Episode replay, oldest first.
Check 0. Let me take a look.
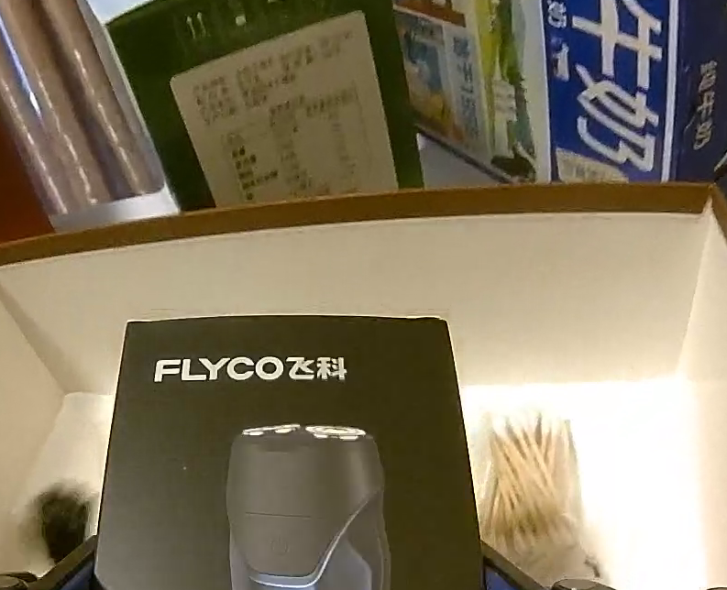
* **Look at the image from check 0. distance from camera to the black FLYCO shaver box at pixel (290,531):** 114 millimetres
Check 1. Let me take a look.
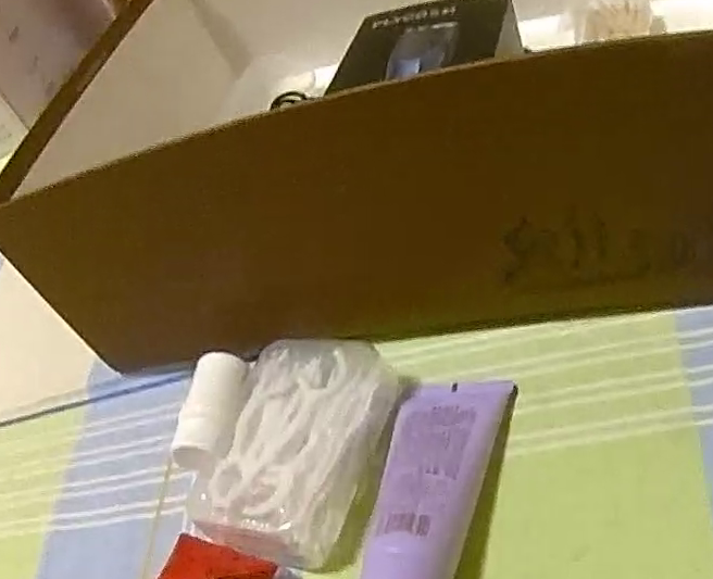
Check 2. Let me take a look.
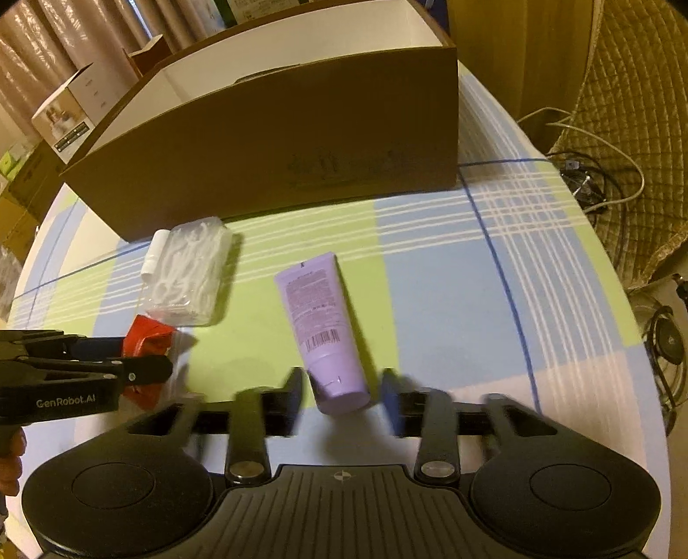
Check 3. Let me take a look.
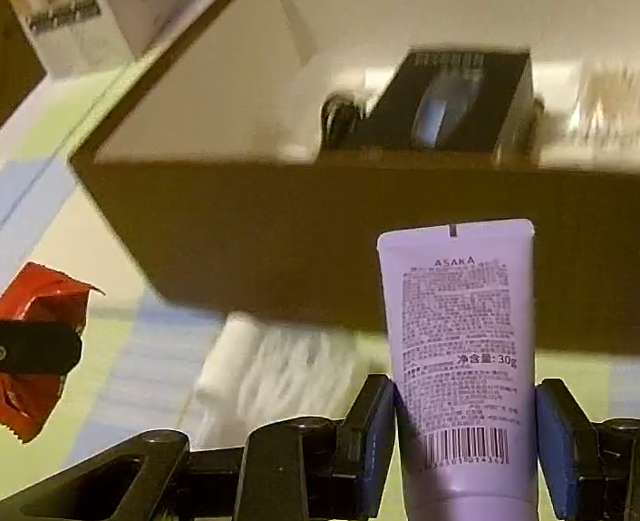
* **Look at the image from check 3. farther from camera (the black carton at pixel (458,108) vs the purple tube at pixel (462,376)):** the black carton
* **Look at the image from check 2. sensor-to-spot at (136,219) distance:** 270 millimetres
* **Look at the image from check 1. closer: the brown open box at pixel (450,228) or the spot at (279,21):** the brown open box at pixel (450,228)
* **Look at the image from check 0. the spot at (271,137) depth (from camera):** 313 millimetres
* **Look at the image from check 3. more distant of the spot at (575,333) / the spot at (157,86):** the spot at (157,86)
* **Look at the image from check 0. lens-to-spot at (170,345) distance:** 141 millimetres
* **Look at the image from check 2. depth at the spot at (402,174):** 230 millimetres
